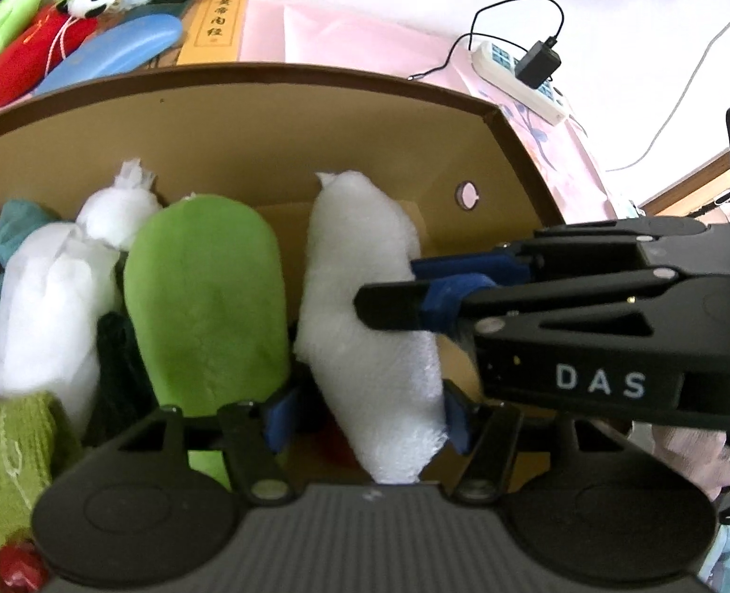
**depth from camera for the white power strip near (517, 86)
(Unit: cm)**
40.9 centimeters

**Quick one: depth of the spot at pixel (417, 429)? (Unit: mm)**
126 millimeters

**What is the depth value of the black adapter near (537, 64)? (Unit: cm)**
36.2 centimeters

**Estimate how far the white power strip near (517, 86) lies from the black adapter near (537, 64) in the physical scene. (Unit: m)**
0.052 meters

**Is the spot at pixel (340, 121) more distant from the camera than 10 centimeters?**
Yes

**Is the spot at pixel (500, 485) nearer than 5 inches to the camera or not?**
Yes

